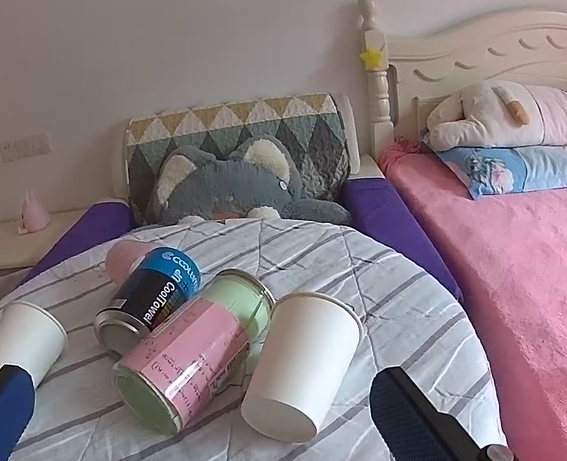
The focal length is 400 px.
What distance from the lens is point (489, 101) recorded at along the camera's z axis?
1.05 m

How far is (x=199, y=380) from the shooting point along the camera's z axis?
0.25 meters

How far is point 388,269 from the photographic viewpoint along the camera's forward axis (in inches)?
17.10

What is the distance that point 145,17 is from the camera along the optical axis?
1138mm

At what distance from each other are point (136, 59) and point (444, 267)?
1.11 meters

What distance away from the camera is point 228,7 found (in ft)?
3.74

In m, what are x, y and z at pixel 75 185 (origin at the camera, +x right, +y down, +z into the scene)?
(-0.777, -0.182, 1.375)

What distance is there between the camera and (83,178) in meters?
1.37

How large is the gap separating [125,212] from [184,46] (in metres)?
0.57

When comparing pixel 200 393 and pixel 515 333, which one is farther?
pixel 515 333

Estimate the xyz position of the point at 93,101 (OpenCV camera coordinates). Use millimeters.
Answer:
(-641, -464, 1247)

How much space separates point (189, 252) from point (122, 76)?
0.99 meters

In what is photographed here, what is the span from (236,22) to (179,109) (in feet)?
1.13

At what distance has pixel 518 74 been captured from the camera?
119.0 cm

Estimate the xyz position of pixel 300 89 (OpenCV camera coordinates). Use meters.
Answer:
(0.067, -0.455, 1.263)

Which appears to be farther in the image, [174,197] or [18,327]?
[174,197]

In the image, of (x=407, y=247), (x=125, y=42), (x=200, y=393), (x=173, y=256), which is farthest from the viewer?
(x=125, y=42)

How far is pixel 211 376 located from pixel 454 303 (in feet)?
0.83

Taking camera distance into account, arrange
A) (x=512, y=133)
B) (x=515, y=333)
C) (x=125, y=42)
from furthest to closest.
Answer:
(x=125, y=42) → (x=512, y=133) → (x=515, y=333)

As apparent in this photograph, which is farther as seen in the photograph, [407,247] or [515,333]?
[407,247]

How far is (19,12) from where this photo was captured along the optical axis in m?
1.07

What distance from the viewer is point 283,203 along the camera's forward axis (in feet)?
3.44

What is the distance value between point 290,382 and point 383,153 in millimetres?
1146
